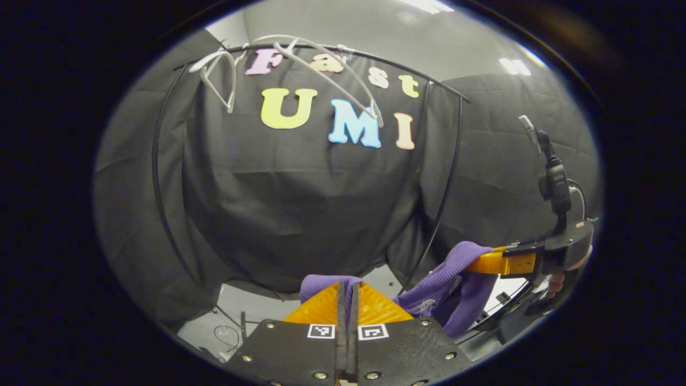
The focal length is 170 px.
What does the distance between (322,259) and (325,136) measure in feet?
2.776

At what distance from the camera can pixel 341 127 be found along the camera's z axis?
92.0cm

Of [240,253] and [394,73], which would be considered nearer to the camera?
[240,253]

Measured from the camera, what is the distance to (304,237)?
94.6cm

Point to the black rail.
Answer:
(386, 60)

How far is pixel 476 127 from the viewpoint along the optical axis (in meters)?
0.768

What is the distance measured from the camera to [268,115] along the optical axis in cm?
80.9

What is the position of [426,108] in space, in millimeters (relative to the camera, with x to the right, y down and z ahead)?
(711, -839, 1128)

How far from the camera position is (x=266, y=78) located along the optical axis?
2.432 feet

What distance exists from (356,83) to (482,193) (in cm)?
113.9

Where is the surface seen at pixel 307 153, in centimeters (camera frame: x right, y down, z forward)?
(-18.7, -27.0, 90.1)

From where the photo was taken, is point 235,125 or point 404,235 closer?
point 235,125

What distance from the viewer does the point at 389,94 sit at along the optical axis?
102.1cm

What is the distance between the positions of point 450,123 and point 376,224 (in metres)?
1.021

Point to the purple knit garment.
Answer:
(444, 284)

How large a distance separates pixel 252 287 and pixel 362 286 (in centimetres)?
112.4

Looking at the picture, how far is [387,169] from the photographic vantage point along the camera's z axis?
109.8 centimetres

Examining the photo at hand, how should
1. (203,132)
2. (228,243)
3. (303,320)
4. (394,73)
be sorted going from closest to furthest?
(303,320)
(203,132)
(228,243)
(394,73)

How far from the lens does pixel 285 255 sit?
926 mm
